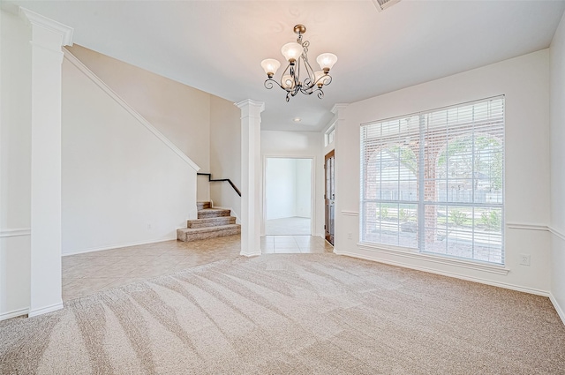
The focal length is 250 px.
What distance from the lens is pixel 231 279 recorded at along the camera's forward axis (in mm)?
3176

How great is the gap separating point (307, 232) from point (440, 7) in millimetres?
5569

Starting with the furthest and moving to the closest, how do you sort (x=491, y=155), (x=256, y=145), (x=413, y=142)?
(x=256, y=145)
(x=413, y=142)
(x=491, y=155)

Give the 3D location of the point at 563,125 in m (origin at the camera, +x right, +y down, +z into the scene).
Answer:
(2.56, -0.56, 2.26)

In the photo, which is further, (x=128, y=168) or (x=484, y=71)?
(x=128, y=168)

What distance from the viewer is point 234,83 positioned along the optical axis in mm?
3582

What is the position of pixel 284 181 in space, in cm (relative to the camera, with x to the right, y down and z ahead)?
(9, -26, 1029)

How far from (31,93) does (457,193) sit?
188 inches

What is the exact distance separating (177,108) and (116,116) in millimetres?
2611

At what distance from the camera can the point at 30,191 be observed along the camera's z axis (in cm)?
221

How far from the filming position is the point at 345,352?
177 cm

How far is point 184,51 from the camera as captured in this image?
2.75 metres

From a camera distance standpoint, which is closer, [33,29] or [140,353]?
[140,353]

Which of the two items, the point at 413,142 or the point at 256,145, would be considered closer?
the point at 413,142

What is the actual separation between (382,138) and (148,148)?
15.4 ft

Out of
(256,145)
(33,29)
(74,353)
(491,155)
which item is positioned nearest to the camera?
(74,353)

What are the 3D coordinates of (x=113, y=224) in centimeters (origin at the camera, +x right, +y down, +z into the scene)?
(-328, 72, 482)

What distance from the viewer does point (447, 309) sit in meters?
2.42

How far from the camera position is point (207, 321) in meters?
2.16

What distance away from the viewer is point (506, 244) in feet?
9.73

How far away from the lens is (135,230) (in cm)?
512

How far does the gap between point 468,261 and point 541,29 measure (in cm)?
261

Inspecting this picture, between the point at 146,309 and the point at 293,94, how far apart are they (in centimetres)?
255
